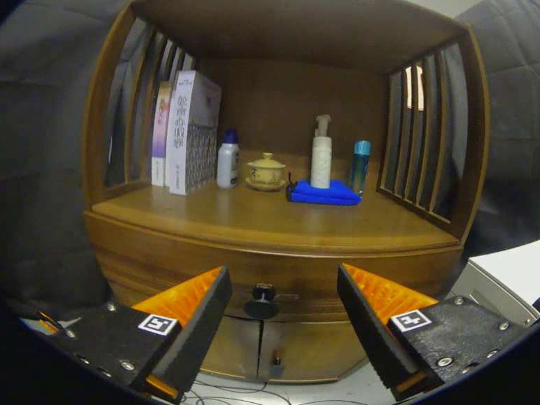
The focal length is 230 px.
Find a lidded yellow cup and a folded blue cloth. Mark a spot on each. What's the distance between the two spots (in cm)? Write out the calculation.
Lidded yellow cup: pixel (265, 172), depth ~ 45.0 cm
Folded blue cloth: pixel (323, 193), depth ~ 41.6 cm
Offset across the image ~ 11.9 cm
Depth offset = 45.0 - 41.6 = 3.4 cm
Distance = sqrt(offset across the image**2 + depth offset**2) = sqrt(11.9**2 + 3.4**2) = 12.4 cm
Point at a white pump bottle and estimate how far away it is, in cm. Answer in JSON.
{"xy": [321, 152], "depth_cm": 48.1}
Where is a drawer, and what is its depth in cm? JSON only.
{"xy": [280, 265], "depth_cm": 23.3}
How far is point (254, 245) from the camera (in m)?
0.237
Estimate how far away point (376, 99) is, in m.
0.541
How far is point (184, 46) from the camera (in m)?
0.421
